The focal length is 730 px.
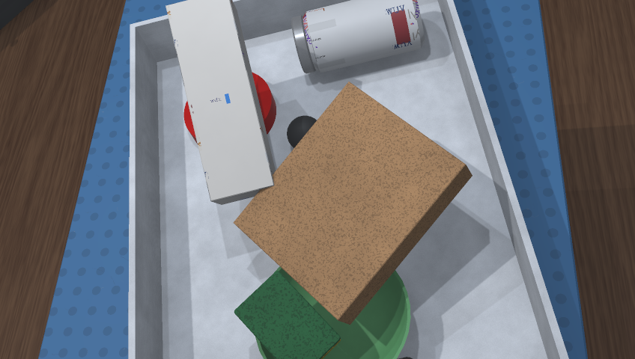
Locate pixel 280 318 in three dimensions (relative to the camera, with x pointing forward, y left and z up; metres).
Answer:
(0.691, 0.035, -0.131)

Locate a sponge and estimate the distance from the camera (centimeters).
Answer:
(286, 321), 69.0 centimeters

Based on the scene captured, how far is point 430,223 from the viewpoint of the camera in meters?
0.707

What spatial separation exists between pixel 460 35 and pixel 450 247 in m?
0.241

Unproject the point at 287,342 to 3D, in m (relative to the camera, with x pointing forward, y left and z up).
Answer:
(0.685, 0.028, -0.152)

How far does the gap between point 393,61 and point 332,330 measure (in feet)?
1.247

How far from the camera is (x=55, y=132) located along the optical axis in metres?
2.141

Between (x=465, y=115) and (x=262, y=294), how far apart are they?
33.2cm

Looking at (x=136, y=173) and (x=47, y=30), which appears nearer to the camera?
(x=136, y=173)

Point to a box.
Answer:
(352, 202)

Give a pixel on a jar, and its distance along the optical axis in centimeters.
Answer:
(356, 33), 86.8 centimeters

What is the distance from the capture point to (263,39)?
38.73 inches

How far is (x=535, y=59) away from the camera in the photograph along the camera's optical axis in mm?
879

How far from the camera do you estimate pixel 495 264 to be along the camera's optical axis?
758 mm

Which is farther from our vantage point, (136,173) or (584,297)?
(584,297)

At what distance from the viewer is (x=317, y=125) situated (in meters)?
0.751

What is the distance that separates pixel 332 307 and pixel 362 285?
0.035m

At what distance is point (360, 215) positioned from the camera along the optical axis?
0.704 meters

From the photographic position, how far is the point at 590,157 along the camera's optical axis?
1.746 m

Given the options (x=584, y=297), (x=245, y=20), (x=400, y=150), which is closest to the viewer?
(x=400, y=150)
